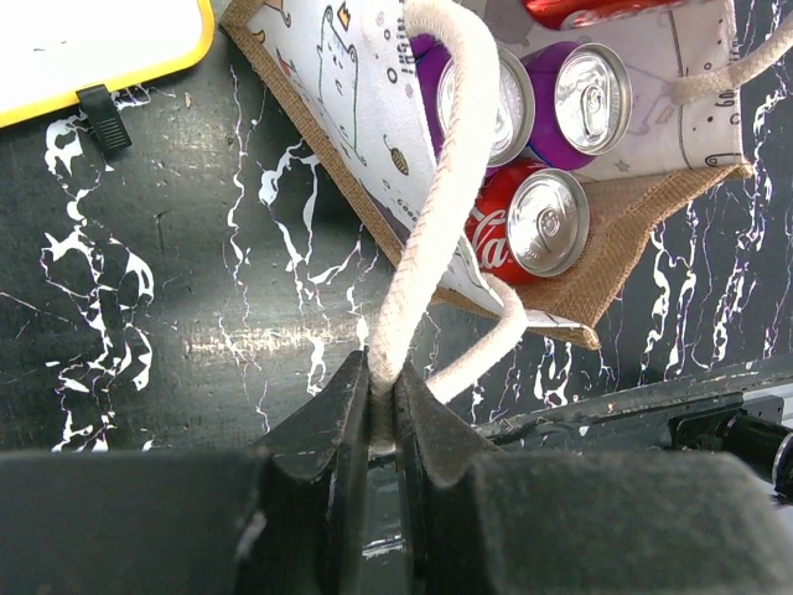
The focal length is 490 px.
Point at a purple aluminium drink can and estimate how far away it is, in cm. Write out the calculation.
Pixel: (579, 79)
Opposite edges: (576, 42), (577, 167)
Apparent size = √((577 - 576)² + (167 - 42)²) = 125 px
Physical size ≈ 5.9 cm
Distance = focal length · physical size / apparent size = 490 · 5.9 / 125 = 23.1 cm
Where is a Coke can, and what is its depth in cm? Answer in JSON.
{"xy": [527, 226], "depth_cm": 23.2}
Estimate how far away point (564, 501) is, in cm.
3.2
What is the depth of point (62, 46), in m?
0.210
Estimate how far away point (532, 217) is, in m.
0.232
